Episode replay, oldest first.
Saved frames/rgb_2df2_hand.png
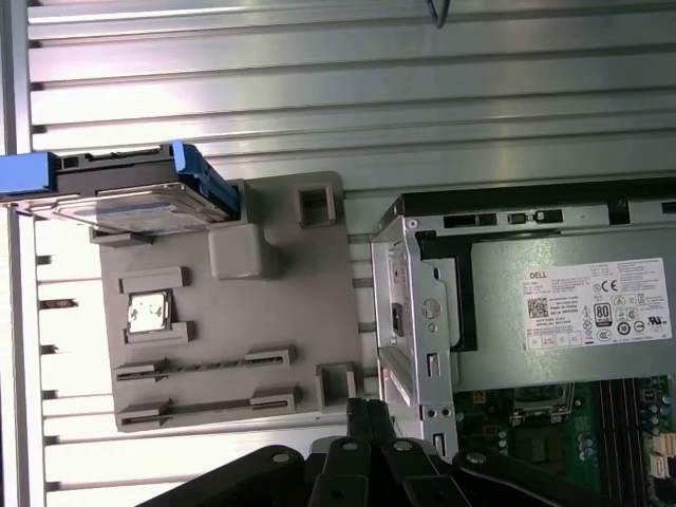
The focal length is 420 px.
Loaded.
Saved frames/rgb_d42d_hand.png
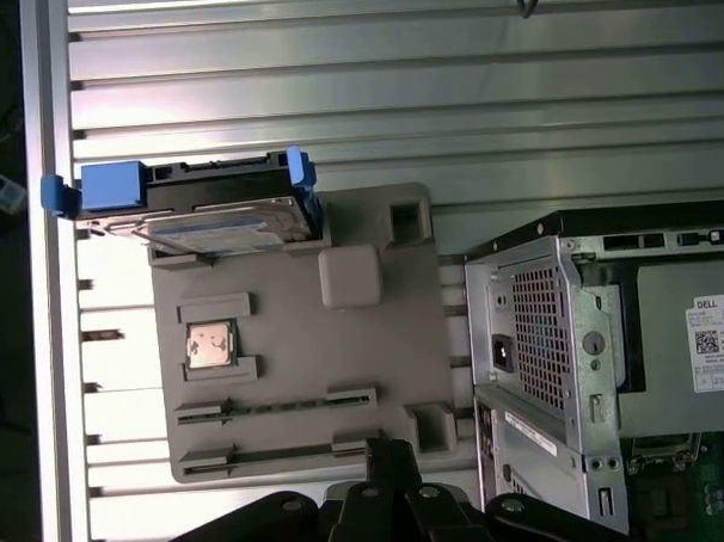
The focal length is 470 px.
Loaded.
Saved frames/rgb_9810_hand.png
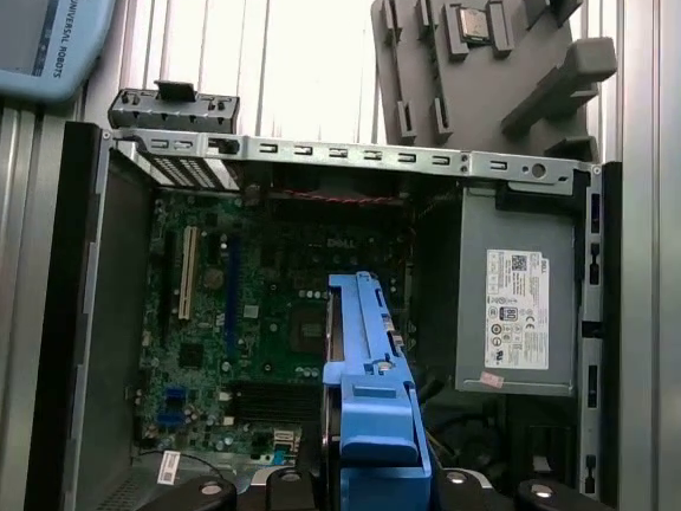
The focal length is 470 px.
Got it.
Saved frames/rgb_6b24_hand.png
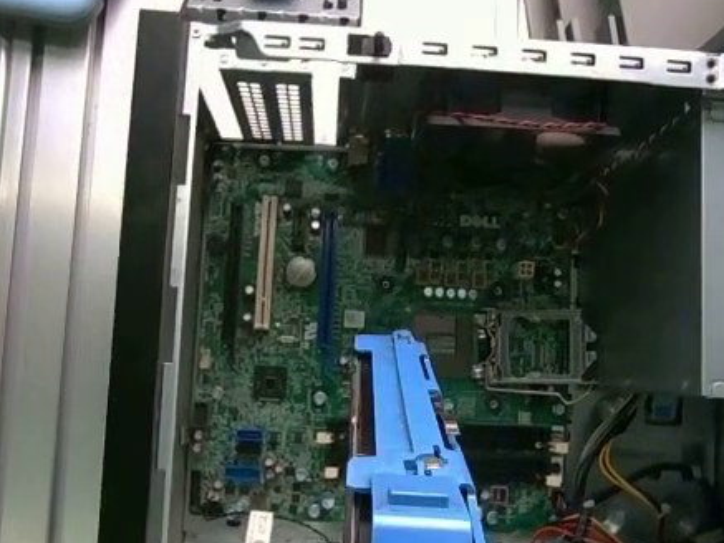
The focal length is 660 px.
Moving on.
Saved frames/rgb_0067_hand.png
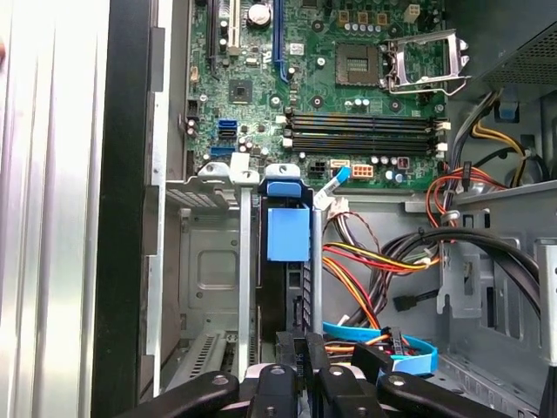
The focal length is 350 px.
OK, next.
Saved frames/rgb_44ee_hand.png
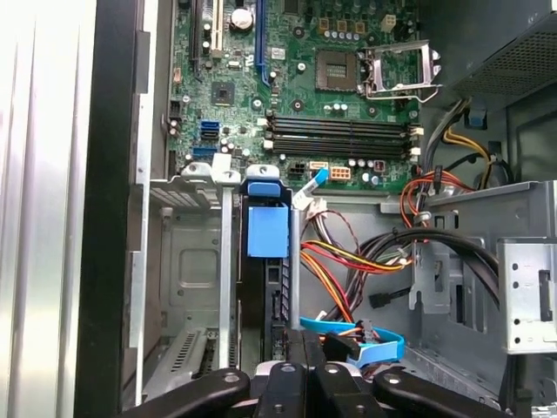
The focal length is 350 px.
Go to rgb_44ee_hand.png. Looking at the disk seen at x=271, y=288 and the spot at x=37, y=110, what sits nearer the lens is the disk seen at x=271, y=288.
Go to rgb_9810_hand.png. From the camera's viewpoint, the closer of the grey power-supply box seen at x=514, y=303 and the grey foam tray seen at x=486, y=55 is the grey power-supply box.
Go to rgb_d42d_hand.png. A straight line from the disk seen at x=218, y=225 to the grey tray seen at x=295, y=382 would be 15.1cm long.
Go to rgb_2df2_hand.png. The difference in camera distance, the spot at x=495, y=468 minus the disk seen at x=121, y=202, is -13.7cm.
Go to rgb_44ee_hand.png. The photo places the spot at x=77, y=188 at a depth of 32.0cm.
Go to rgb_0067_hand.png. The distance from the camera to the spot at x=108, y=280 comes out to 14.7cm.
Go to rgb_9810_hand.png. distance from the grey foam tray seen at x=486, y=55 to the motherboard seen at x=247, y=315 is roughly 35.8cm
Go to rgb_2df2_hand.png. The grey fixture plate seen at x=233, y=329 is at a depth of 36.2cm.
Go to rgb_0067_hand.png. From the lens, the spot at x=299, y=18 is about 32.6cm away.
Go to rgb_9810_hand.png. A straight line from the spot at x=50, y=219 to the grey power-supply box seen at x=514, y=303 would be 42.8cm long.
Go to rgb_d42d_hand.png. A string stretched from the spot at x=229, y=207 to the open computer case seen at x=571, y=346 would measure 16.2cm.
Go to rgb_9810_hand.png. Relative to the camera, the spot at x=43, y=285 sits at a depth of 44.3cm.
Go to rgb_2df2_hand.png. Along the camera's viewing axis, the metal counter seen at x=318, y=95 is 37.9cm out.
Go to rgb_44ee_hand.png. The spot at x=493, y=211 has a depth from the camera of 24.3cm.
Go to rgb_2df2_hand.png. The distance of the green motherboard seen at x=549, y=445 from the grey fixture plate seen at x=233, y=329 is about 28.5cm.
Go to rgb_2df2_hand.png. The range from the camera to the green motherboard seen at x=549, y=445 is 34.8cm.
